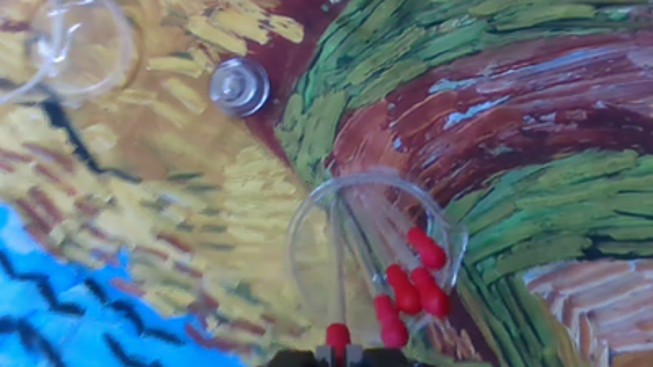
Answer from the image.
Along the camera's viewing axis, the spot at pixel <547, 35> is 45.0 cm out.
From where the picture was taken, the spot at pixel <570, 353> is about 46.7 cm away.
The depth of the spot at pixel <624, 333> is 46.1 cm.
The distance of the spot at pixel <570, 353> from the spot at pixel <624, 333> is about 3.5 cm.
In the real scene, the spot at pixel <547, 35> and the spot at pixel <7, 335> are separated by 40.9 cm, point to point.
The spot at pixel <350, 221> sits 47.7 cm from the camera.
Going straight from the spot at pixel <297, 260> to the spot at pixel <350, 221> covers 4.3 cm.
